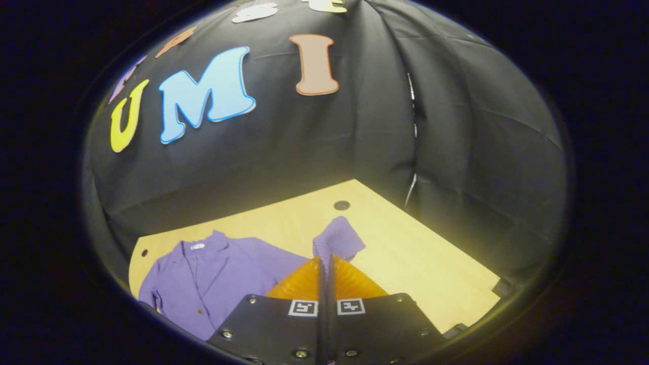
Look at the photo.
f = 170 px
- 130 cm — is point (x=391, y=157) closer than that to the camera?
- yes
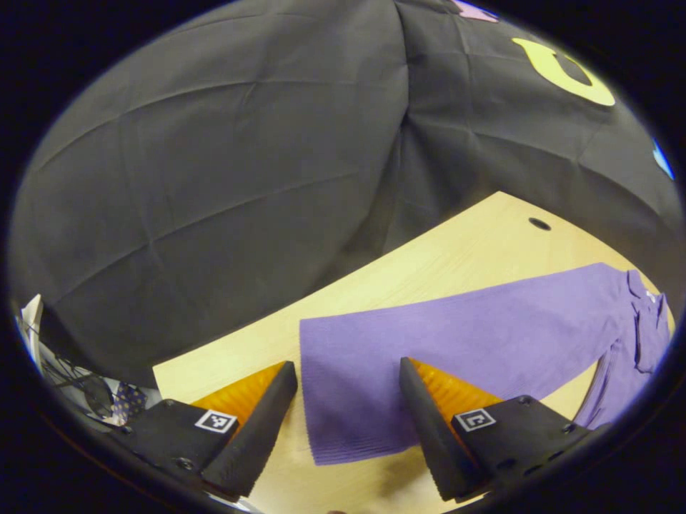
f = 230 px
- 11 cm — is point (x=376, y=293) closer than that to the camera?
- no
